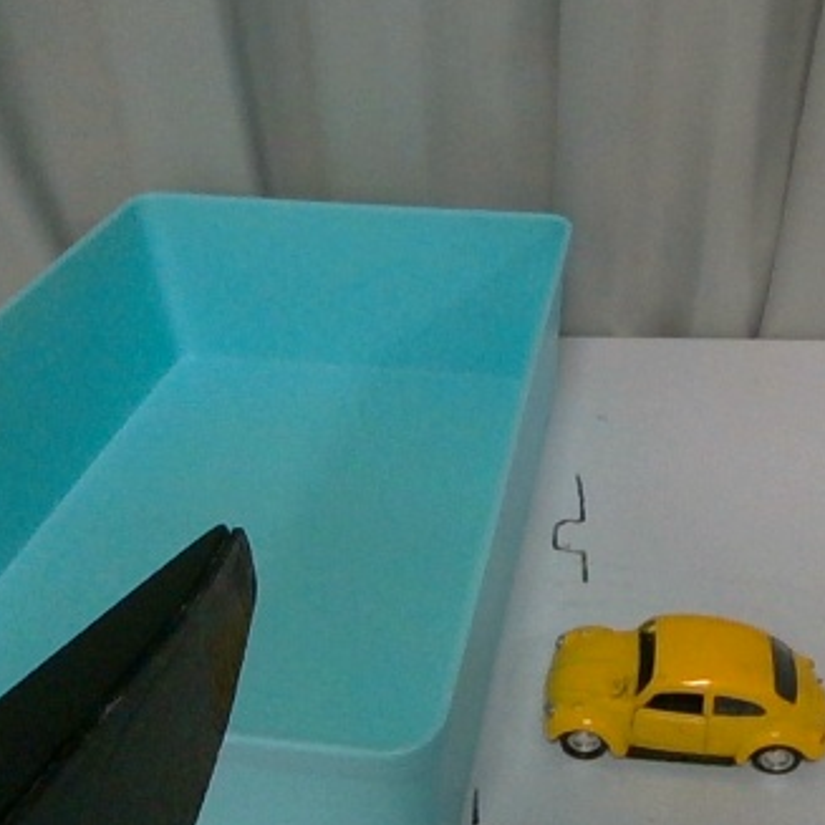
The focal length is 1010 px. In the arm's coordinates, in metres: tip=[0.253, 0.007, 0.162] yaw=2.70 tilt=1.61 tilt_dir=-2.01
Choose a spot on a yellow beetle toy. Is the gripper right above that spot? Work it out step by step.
Yellow beetle toy: at (692, 695)
Spot straight below the gripper: below the image
Gap right in the image ≈ 0.046 m
Gap up in the image ≈ 0.172 m
Image right, in the arm's axes = (cos(yaw), sin(yaw)) = (cos(2.70), sin(2.70)) = (-0.904, 0.427)
Image up, in the arm's axes = (-sin(yaw), cos(yaw)) = (-0.427, -0.904)
Move = gap right × image right + gap up × image up = 0.046 × (-0.904, 0.427) + 0.172 × (-0.427, -0.904) = (-0.115, -0.136) m
New position = tip + move = (0.253, 0.007) + (-0.115, -0.136) = (0.138, -0.129) m
Length of the move = √((-0.115)² + (-0.136)²) = 0.178 m
Lined up (within 0.02 m)? 0.178 ≥ 0.02, so no
